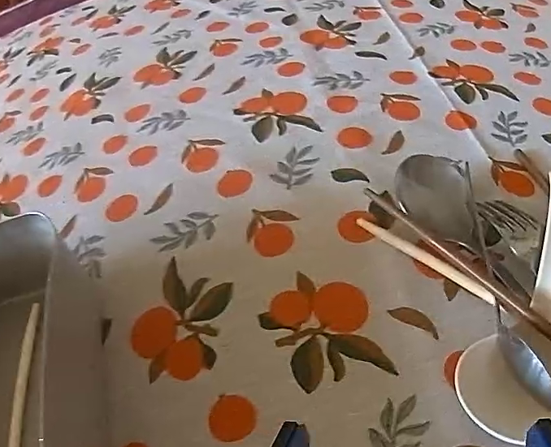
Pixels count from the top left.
For the log: distance between the spot at 230,417 and the spot at 375,230?
[a] 5.8 cm
[b] 11.3 cm
Answer: b
In this picture, how far from the camera is the spot at 230,417?
[a] 19.6 cm
[b] 13.9 cm
Answer: a
Does the spot at 326,139 appear closer to the camera than the spot at 156,312 in this picture?
[a] No
[b] Yes
Answer: a
distance camera the spot at 306,346
[a] 11.7 cm
[b] 37.9 cm
[c] 6.5 cm
[d] 21.1 cm
Answer: d
